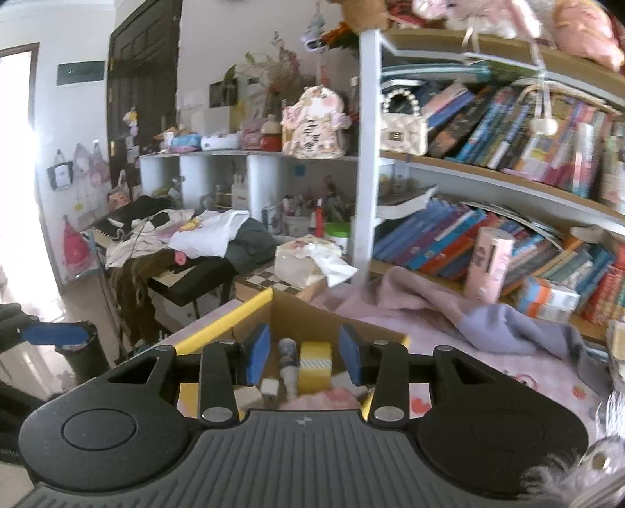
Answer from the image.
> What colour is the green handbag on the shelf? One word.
White
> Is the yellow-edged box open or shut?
The box is open.
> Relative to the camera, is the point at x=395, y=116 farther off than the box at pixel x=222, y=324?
Yep
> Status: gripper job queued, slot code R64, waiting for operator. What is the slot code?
R64
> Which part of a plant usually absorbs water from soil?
The roots
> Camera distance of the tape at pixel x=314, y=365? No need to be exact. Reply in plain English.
Somewhere near 37 centimetres.
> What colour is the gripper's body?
The gripper's body is dark grey and black.
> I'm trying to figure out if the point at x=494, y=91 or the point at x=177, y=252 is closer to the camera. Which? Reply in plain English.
Should be the point at x=494, y=91.
